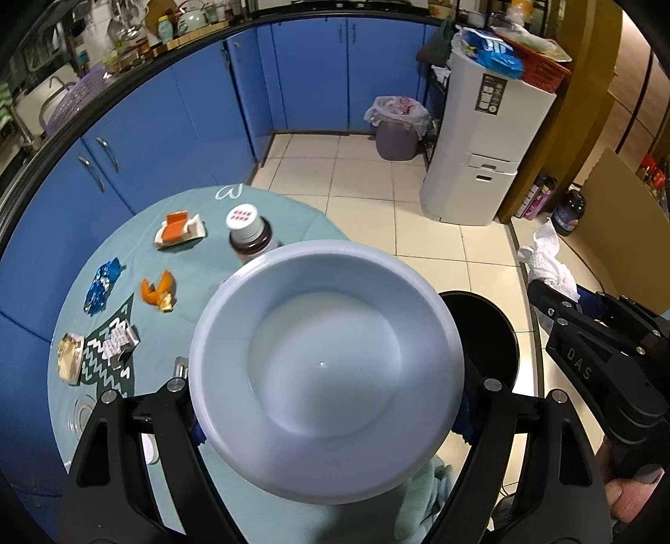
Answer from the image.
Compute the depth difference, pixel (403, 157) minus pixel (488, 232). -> The offset in depth of pixel (403, 157) relative to pixel (488, 232) is 0.226 m.
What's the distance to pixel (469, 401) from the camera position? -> Pixel (469, 401) has a depth from the camera of 0.072 m.
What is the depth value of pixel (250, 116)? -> The image puts pixel (250, 116) at a depth of 1.049 m.
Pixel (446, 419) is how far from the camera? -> Pixel (446, 419) lies at roughly 0.073 m from the camera.
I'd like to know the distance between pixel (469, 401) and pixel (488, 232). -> Pixel (488, 232) lies at a distance from pixel (469, 401) of about 1.184 m.
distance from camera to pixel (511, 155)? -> From the look of it, pixel (511, 155) is 0.700 m from the camera.
